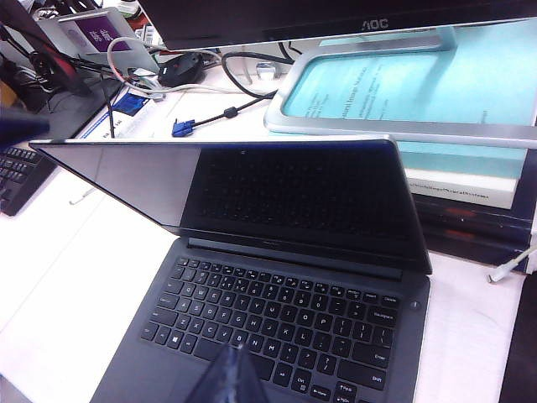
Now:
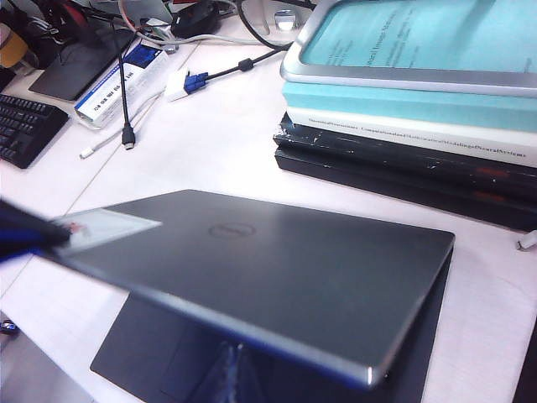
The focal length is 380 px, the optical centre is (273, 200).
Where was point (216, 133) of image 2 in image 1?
hidden
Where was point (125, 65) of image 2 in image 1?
[114, 112]
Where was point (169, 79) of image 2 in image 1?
[158, 126]
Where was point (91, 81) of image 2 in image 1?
[80, 128]
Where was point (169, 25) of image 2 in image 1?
[156, 75]
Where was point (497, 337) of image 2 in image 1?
[475, 367]
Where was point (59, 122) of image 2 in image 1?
[47, 169]
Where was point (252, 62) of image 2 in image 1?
[237, 110]
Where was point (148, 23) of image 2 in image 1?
[135, 73]
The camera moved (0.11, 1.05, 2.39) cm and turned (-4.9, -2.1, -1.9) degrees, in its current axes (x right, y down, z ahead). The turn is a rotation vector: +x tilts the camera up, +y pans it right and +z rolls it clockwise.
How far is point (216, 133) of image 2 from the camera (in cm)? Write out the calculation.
Match in image 1: hidden, so can't triangulate
Depth by eye ≈ 56.6 cm
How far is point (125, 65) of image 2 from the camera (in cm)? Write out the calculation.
Match in image 1: (114, 112)
Lens distortion: small
Corrected for the turn = (114, 112) rotated by (4.9, 2.1, 1.9) degrees = (130, 73)
Shift in y = 73 - 65 = 8 px, too small to triangulate
Depth by eye ≈ 75.0 cm
